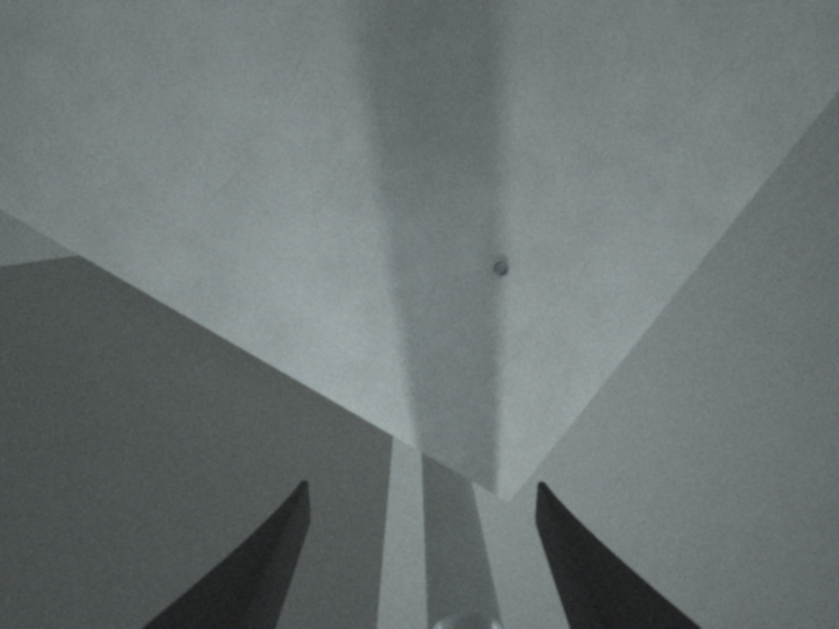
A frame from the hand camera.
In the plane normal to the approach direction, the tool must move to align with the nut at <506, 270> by 7.9cm to the right and 4.1cm up.
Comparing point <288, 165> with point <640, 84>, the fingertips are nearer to point <288, 165>.
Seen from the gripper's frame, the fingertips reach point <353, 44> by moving 5.9cm to the left, 23.3cm up and 28.2cm forward.
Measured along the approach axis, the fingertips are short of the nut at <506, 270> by 28.0cm.
